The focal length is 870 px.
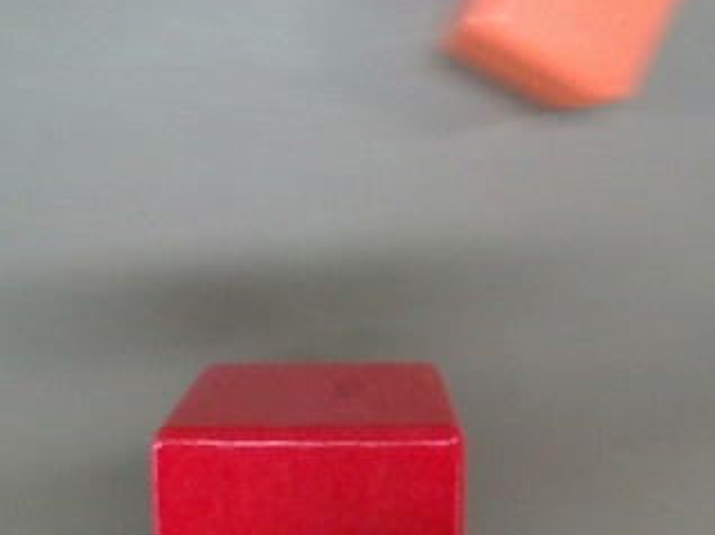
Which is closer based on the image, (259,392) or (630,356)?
(259,392)

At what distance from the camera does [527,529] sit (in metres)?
0.32

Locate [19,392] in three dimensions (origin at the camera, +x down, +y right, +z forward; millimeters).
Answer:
(42, -114, 294)

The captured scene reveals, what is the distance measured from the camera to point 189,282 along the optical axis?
0.29 metres

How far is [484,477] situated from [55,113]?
0.20 m

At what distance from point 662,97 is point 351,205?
0.12 meters

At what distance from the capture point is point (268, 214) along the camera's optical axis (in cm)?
29.5

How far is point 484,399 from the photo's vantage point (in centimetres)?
31.4

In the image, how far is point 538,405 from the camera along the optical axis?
317 millimetres

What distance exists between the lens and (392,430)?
140 mm

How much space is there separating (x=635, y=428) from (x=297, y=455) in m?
0.22

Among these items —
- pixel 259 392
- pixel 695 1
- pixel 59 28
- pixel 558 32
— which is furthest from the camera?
pixel 695 1

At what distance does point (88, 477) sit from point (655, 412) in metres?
0.20

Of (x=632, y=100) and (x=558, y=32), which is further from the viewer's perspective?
(x=632, y=100)

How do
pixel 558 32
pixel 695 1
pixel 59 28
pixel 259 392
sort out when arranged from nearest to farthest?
pixel 259 392 → pixel 558 32 → pixel 59 28 → pixel 695 1

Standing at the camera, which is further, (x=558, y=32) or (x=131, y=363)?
(x=131, y=363)

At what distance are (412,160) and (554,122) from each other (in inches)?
2.04

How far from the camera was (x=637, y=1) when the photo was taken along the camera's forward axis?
25.4 cm

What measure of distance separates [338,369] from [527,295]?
0.14m

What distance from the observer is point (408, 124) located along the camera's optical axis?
0.30 metres

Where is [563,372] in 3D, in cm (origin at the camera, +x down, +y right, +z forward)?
(3.8, 7.5, 31.6)

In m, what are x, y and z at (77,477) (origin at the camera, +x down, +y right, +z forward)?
(0.072, -0.096, 0.301)

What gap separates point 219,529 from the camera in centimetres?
14.1
